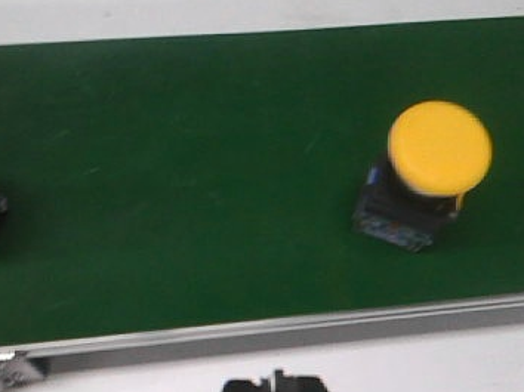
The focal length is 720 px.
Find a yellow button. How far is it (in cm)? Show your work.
Location: (440, 145)
Edges: (388, 148), (492, 148)
Size in pixels = 492 − 388 = 104 px
Actual size ≈ 3.7 cm
Depth = focal length × actual size / size in pixels = 720 × 3.7 / 104 = 25.6 cm
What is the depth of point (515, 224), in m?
0.343
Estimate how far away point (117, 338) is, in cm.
31.1
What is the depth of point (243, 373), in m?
0.382
